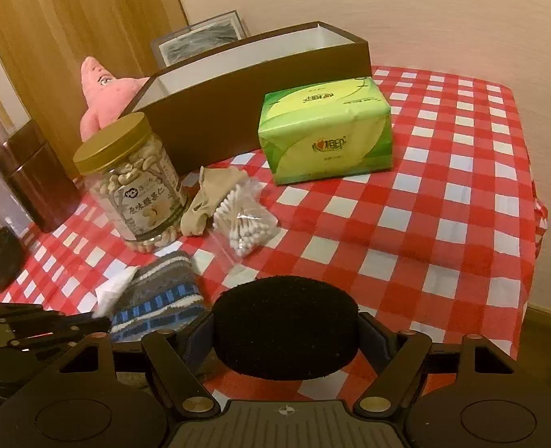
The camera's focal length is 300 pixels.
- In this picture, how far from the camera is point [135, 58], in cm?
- Point [135, 58] is at a depth of 62.9 cm.
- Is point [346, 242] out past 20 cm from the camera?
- Yes
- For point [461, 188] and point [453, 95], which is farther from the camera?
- Measured from the camera, the farther of point [461, 188] and point [453, 95] is point [453, 95].
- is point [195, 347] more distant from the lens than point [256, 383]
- No
